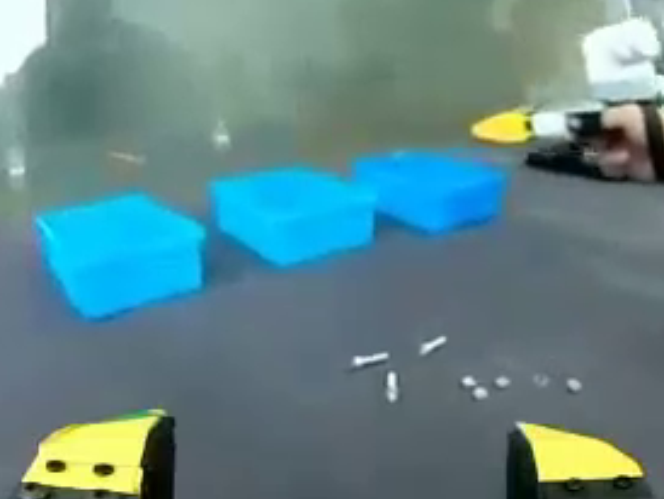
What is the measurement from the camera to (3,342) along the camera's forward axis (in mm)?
329

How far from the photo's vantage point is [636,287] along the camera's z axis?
1.308 feet

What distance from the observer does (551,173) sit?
823 millimetres

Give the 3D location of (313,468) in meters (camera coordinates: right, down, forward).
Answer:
(-0.009, 0.106, 0.233)

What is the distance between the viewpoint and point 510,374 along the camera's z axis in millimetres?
299

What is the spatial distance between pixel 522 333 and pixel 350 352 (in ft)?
0.405

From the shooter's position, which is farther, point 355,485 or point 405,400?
point 405,400

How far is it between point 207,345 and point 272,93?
18.98 inches

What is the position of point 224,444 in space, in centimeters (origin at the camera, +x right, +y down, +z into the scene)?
(-5.6, 10.1, 24.9)

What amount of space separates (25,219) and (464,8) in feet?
2.714

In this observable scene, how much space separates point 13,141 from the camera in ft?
1.771

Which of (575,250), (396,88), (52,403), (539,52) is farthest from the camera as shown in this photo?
(539,52)

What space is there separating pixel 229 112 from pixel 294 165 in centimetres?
13.9

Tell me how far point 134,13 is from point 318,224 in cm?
38.2

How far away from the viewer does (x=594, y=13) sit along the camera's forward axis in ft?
3.727

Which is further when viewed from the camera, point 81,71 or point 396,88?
point 396,88

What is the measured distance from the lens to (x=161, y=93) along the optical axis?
632 mm

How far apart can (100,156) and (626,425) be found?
633 millimetres

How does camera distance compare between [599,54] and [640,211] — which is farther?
[640,211]

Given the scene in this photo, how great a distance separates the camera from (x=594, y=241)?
0.506m

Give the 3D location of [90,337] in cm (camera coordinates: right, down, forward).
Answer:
(-17.6, 6.7, 34.4)

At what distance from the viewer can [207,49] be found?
647mm

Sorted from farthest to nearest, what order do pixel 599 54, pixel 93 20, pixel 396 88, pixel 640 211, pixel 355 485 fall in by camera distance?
pixel 396 88
pixel 640 211
pixel 93 20
pixel 599 54
pixel 355 485
